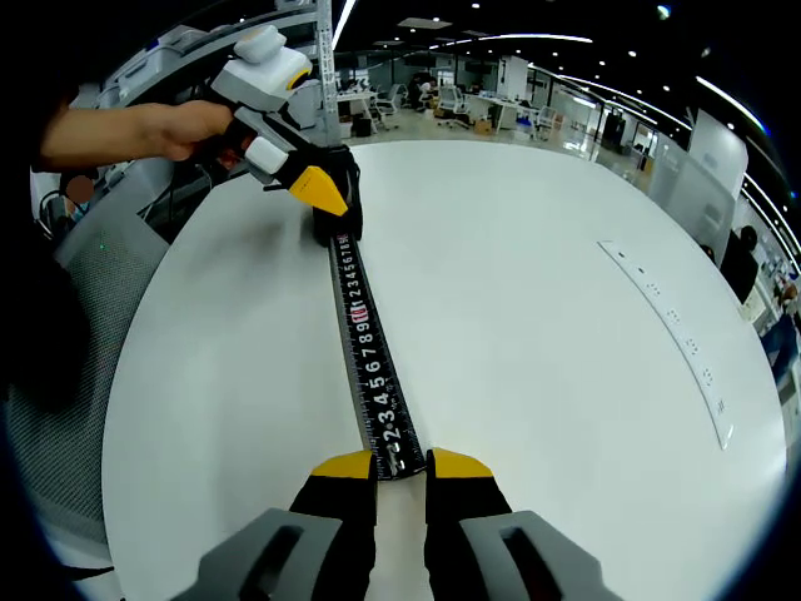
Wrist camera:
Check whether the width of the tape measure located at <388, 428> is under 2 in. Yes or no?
yes
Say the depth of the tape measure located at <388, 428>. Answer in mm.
114 mm
